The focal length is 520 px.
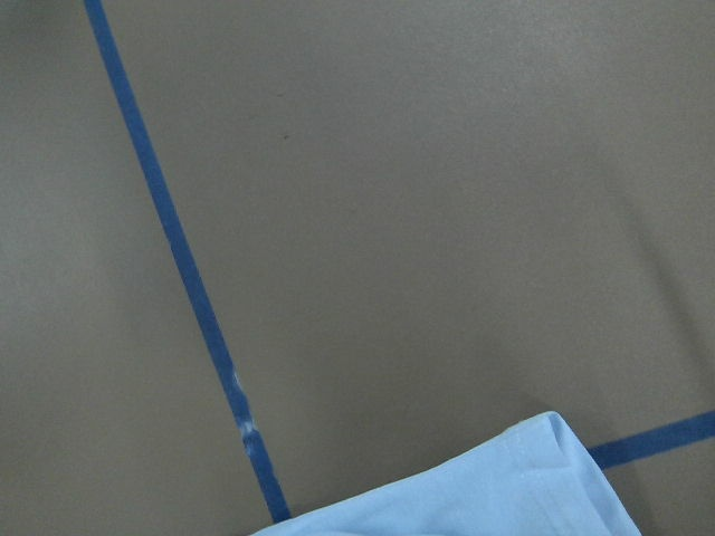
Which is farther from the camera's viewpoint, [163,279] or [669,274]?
[163,279]

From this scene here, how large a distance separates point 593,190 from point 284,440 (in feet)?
0.583

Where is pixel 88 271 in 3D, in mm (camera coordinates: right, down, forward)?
(-143, 3, 274)

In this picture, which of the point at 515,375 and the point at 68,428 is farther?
the point at 68,428

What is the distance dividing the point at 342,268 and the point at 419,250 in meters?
0.037

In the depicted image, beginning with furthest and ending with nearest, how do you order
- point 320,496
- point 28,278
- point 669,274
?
point 28,278 > point 320,496 > point 669,274

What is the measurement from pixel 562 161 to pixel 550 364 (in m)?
0.086

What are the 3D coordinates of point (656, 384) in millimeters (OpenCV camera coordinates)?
(119, 48, 207)

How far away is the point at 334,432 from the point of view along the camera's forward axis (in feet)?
0.784

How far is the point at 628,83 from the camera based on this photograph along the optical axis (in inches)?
8.36

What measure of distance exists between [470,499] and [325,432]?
7.0 centimetres

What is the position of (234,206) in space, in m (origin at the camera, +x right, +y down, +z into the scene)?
(-0.062, -0.030, 0.255)

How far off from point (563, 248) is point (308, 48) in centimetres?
15.0

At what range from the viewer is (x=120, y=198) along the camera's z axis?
0.888 feet

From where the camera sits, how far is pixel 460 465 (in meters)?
0.223

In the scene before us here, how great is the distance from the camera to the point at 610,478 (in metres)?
0.210

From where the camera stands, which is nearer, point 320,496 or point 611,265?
point 611,265

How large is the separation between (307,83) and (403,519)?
0.206m

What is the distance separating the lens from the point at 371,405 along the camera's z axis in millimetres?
235

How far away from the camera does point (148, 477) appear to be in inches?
10.29

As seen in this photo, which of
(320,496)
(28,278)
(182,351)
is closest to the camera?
(320,496)

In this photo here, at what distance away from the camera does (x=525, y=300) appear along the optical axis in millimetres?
220

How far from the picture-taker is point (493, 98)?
0.226m
